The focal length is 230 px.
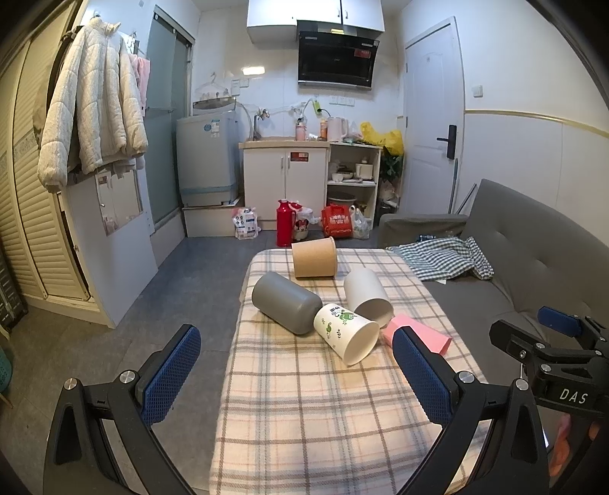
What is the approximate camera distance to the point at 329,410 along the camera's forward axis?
246mm

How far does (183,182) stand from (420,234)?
1.836m

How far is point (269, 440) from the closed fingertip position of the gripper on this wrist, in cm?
19.0

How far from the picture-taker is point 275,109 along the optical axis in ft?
6.325

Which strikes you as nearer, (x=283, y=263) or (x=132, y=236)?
(x=283, y=263)

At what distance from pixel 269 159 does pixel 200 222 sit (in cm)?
81.8

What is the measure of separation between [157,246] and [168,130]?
3.192ft

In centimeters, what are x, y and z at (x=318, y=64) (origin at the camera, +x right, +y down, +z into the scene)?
(21.8, -184.9, 162.4)

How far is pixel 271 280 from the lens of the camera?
0.382 metres

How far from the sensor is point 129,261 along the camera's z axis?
111.7 centimetres

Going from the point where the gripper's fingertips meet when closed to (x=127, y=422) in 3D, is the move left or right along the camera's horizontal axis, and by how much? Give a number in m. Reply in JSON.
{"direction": "left", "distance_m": 0.048}

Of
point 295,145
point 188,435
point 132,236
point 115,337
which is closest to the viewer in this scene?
point 188,435

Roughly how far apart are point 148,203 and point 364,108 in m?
2.123

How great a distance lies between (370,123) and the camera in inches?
78.03

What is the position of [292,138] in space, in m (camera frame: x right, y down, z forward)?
(-0.027, -1.177, 2.040)

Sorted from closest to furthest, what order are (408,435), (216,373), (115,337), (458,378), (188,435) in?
(458,378), (408,435), (188,435), (216,373), (115,337)

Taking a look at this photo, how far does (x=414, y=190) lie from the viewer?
187.5cm

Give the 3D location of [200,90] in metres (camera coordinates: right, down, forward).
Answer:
(-0.970, -1.720, 1.769)

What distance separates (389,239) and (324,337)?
95.5cm

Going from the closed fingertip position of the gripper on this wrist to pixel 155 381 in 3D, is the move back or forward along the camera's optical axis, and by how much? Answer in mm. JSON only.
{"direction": "back", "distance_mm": 66}

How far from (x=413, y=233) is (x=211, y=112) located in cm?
199.2

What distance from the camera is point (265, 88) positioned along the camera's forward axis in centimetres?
181.9

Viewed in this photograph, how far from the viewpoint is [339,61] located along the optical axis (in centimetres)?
160.2

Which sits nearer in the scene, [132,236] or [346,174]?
[132,236]

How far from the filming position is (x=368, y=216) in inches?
86.87

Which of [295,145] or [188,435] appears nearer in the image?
[188,435]

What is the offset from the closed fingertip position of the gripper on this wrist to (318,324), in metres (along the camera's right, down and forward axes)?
(0.034, 0.061, 0.208)
